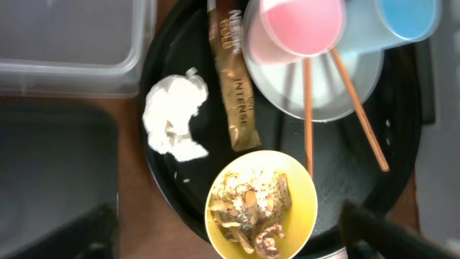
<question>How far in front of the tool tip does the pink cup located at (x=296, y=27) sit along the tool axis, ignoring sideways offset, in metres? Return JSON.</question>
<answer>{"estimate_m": 0.153}</answer>
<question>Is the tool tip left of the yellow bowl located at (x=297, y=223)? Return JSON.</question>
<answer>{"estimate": true}</answer>
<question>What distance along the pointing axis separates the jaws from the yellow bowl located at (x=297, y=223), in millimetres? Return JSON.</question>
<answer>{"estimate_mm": 116}</answer>
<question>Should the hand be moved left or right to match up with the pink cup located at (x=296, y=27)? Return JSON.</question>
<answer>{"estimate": "right"}</answer>
